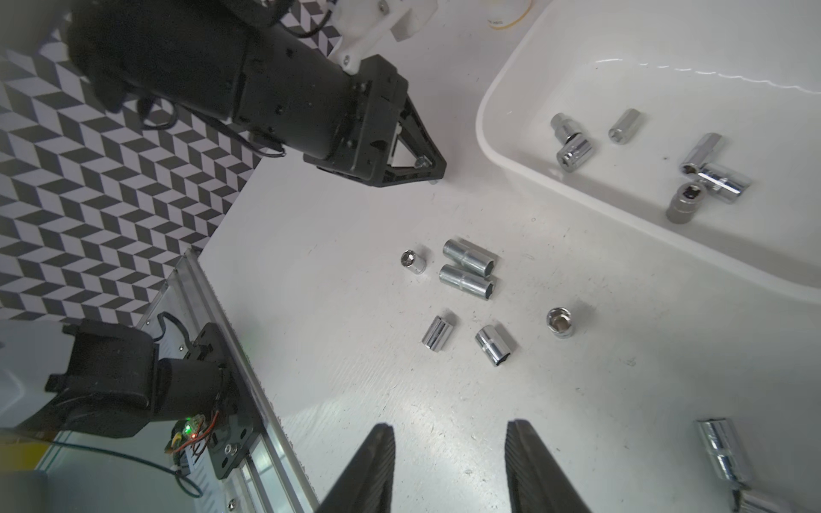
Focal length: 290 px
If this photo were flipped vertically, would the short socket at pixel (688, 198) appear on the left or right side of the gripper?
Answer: right
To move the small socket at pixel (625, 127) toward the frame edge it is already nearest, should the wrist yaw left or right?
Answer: left
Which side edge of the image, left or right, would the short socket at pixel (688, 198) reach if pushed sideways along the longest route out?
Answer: left
